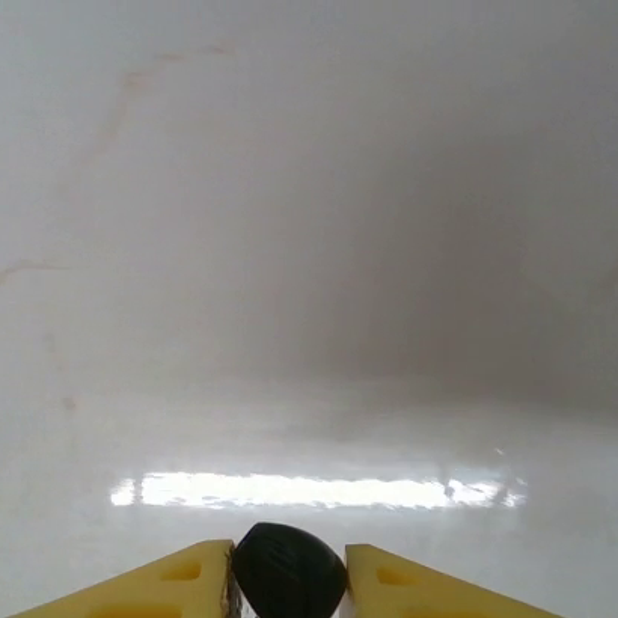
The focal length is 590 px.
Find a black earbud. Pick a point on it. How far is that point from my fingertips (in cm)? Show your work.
Where the fingertips would meet: pixel (291, 574), depth ≈ 9.4 cm
Black earbud: pixel (291, 579), depth ≈ 8.0 cm
Ahead = object depth − fingertip depth = 8.0 − 9.4 = -1.4 cm
Right of the fingertips ≈ 0.0 cm
Down from the fingertips ≈ -0.4 cm
Total distance = √(ahead² + right² + down²) = √((-1.4)² + 0.0² + (-0.4)²) = 1.5 cm
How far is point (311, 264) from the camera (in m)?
0.123
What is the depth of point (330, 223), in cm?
11.9
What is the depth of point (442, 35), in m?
0.106
